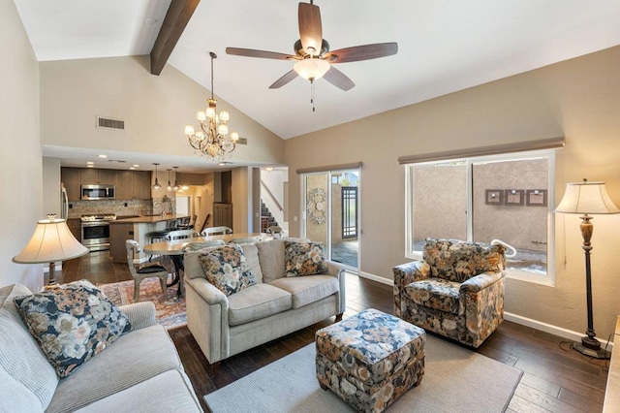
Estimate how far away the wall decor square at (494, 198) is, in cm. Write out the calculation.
Edge pixels: (485, 196), (503, 196)
True span ≈ 24.8 cm
Span in pixels = 503 - 485 = 18 px
Focal length ≈ 280 px
Depth = focal length · true span / span in pixels = 280 · 24.8 / 18 = 385.8 cm
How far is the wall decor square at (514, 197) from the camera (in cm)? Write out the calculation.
Edge pixels: (504, 197), (524, 197)
True span ≈ 26.3 cm
Span in pixels = 524 - 504 = 20 px
Depth = focal length · true span / span in pixels = 280 · 26.3 / 20 = 368.2 cm
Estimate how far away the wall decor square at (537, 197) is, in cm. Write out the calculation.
Edge pixels: (526, 197), (547, 197)
True span ≈ 25.9 cm
Span in pixels = 547 - 526 = 21 px
Depth = focal length · true span / span in pixels = 280 · 25.9 / 21 = 345.3 cm
